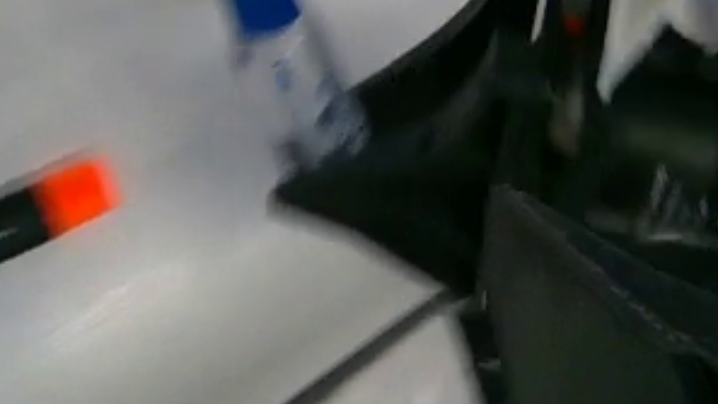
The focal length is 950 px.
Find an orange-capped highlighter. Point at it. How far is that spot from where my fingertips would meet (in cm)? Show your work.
Where the fingertips would meet: pixel (217, 202), depth ≈ 14.9 cm
Orange-capped highlighter: pixel (10, 221), depth ≈ 42.4 cm
Ahead = object depth - fingertip depth = 42.4 - 14.9 = 27.5 cm
Right of the fingertips ≈ -10.3 cm
Down from the fingertips ≈ 3.9 cm
Straight-line distance = √(ahead² + right² + down²) = √(27.5² + (-10.3)² + 3.9²) = 29.6 cm
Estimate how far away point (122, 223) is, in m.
0.47
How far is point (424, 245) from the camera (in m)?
0.31
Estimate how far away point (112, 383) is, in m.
0.47
